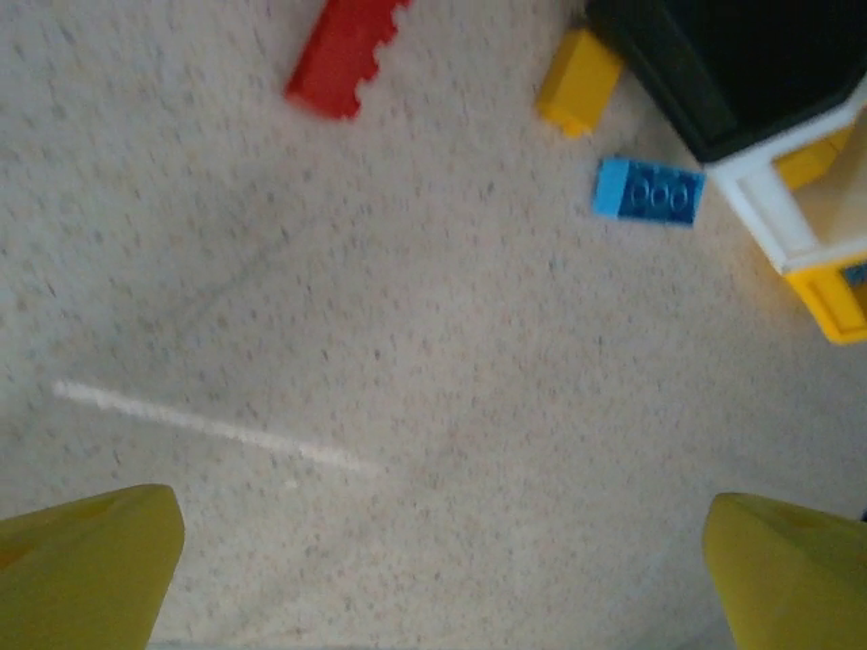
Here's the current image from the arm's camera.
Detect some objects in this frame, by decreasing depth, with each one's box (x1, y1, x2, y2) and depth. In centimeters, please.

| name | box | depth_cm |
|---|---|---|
| blue toy block | [843, 261, 867, 290] | 41.4 |
| yellow toy block | [784, 252, 867, 344] | 37.6 |
| yellow toy block | [775, 126, 853, 191] | 32.9 |
| blue toy block | [592, 157, 706, 228] | 28.8 |
| black plastic container | [587, 0, 867, 162] | 26.2 |
| yellow toy block | [535, 28, 623, 137] | 25.8 |
| red toy block | [284, 0, 412, 119] | 19.4 |

